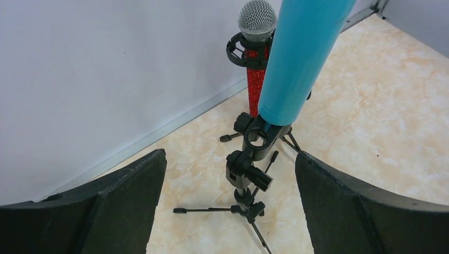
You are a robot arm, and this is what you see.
For the fingertips to be even with the glittery red microphone located at (258, 18), the arm must advance 21.1 cm.
I need to move sideways to line up with the glittery red microphone located at (258, 18), and the move is 3.8 cm right.
